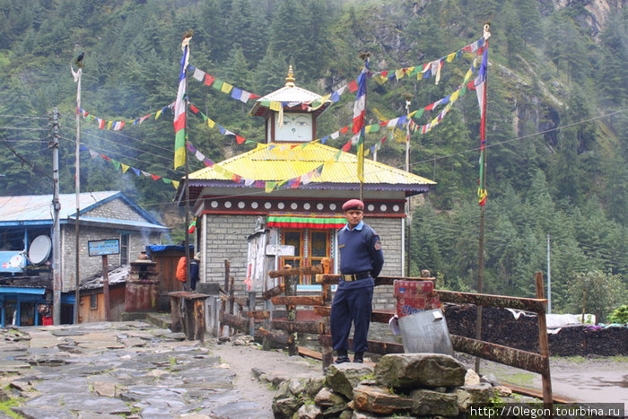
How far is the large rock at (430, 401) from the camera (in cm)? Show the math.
Opposite edges: (412, 402), (458, 404)
Real size ≈ 35.7 cm
Size in the image = √((458 - 412)² + (404 - 402)²) = 46 px
Focal length ≈ 660 px
Distance from the camera = focal length · real size / size in the image = 660 · 35.7 / 46 = 512.2 cm
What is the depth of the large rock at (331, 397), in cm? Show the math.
Opposite edges: (314, 399), (345, 401)
Real size ≈ 26.9 cm
Size in the image = √((345 - 314)² + (401 - 399)²) = 31 px
Distance from the camera = focal length · real size / size in the image = 660 · 26.9 / 31 = 572.7 cm
